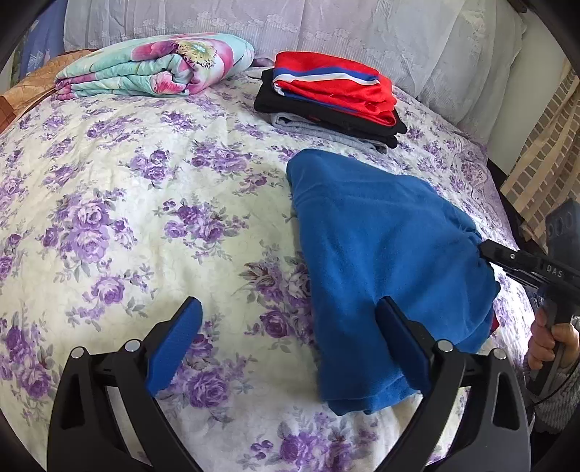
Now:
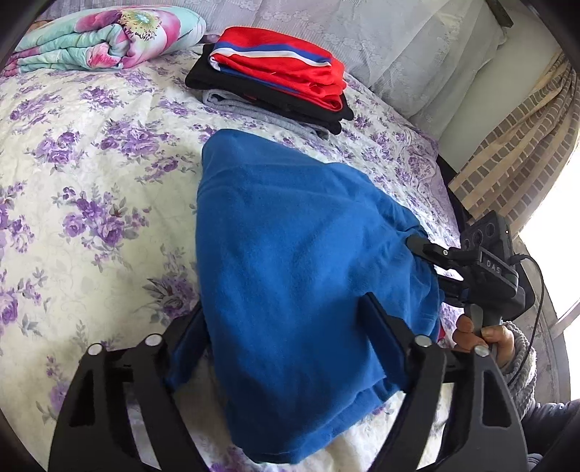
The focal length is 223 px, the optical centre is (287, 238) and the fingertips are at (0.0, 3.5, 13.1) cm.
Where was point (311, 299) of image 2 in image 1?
[389, 286]
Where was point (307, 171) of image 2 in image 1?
[382, 184]
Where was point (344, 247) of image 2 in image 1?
[415, 246]
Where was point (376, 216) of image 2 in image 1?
[443, 220]
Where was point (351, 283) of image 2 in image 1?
[421, 276]
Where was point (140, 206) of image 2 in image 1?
[240, 214]
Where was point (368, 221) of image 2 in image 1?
[436, 225]
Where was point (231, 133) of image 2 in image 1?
[315, 152]
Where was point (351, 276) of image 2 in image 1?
[421, 271]
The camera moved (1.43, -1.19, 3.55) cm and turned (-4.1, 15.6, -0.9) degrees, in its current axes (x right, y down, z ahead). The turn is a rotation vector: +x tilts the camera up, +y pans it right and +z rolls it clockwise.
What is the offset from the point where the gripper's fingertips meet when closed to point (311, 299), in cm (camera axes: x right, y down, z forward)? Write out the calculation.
Same point in image 1: (389, 286)
Lens distortion: too large to triangulate
Depth ≈ 9.6 cm
Right of the camera = (x - centre x) × depth / focal length = (311 - 287) × 9.6 / 223 = 1.0 cm
Down from the camera = (y - centre y) × depth / focal length = (299 - 238) × 9.6 / 223 = 2.6 cm
From the fingertips = (right, down, depth) - fingertips = (1.0, 2.6, 9.6) - (0.0, 3.5, 13.1) = (1.0, -0.9, -3.5) cm
Would closing now pinch that exact spot? maybe
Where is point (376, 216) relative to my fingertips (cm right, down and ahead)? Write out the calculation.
Same point in image 1: (443, 220)
Lens distortion: too large to triangulate
Depth ≈ 15.7 cm
Right of the camera ≈ 6.6 cm
Down from the camera ≈ -1.7 cm
From the fingertips = (right, down, depth) - fingertips = (6.6, -1.7, 15.7) - (0.0, 3.5, 13.1) = (6.6, -5.2, 2.6) cm
Would closing now pinch that exact spot? no
